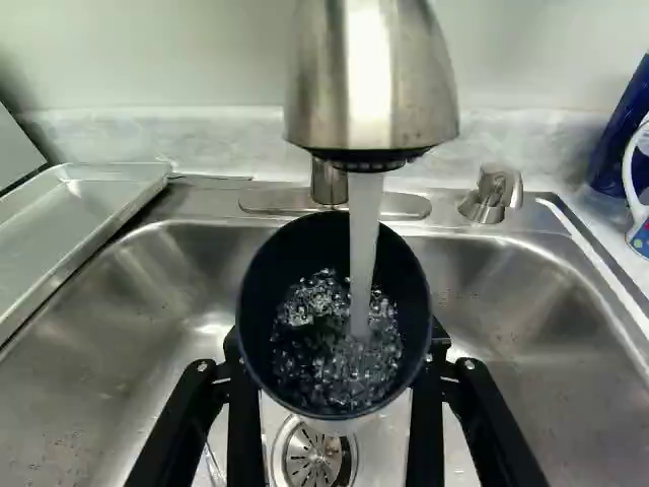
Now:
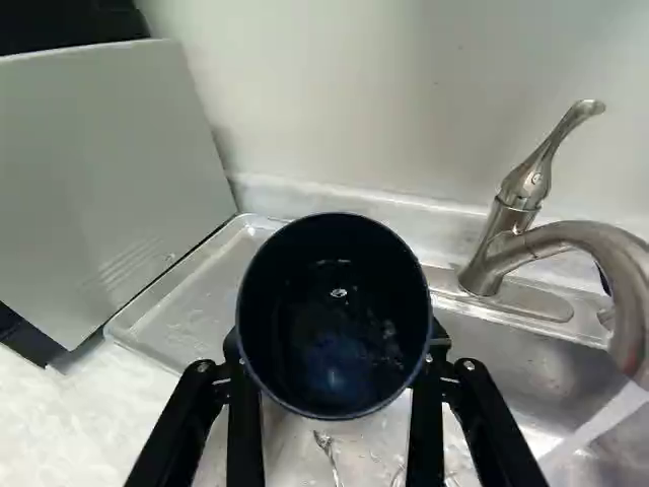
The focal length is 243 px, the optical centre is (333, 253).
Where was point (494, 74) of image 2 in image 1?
out of view
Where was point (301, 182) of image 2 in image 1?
[118, 108]
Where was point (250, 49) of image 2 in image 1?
out of view
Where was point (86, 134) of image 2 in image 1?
out of view
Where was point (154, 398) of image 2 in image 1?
out of view
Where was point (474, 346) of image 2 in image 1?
hidden
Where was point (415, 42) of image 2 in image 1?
out of view
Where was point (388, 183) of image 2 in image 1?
[223, 92]
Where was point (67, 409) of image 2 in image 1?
out of view
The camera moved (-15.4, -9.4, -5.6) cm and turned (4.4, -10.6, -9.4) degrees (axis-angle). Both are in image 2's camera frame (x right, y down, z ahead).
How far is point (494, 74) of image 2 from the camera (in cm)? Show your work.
Same point in image 1: out of view, so can't triangulate
Depth by eye ≈ 30.0 cm
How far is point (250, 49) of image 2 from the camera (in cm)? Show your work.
Same point in image 1: out of view, so can't triangulate
Depth by eye ≈ 37.8 cm
